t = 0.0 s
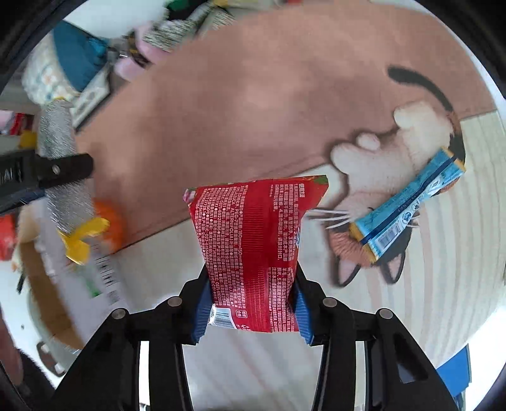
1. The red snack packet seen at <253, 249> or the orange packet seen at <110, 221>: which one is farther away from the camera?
the orange packet
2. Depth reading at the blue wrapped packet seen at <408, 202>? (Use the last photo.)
~13.7 cm
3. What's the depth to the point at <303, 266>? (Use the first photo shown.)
~17.8 cm
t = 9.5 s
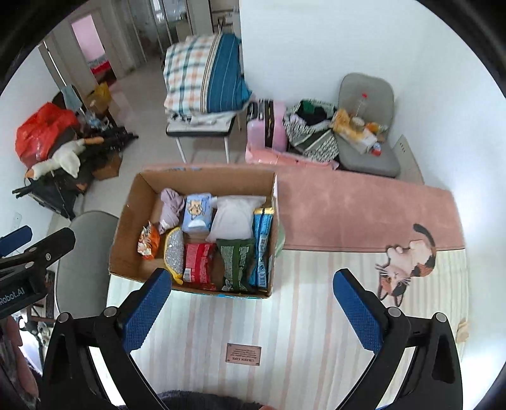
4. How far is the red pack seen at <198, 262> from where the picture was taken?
~39.4 cm
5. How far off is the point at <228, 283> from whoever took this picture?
~37.0 cm
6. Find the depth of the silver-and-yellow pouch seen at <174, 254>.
~39.8 cm
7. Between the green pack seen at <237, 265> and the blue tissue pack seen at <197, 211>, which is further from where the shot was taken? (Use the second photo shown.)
the blue tissue pack
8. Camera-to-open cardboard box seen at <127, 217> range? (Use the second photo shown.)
~38.7 cm
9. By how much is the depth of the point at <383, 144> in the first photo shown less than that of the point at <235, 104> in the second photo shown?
82.6 cm
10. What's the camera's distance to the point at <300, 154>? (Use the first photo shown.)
~17.1 cm
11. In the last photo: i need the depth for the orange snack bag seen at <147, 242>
~40.5 cm
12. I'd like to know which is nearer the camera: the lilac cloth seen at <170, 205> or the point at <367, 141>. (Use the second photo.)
the lilac cloth seen at <170, 205>
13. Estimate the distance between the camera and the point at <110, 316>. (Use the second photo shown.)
~6.1 cm
